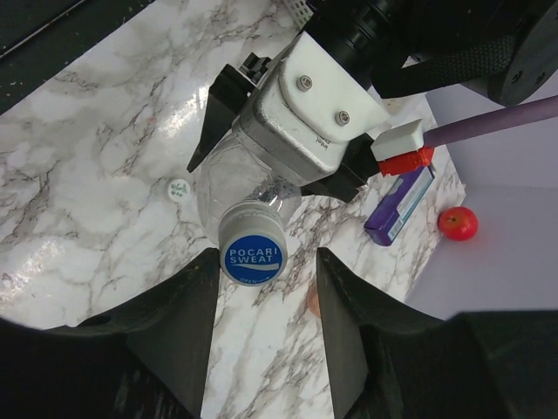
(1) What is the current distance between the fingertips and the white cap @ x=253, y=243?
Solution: about 1.1 centimetres
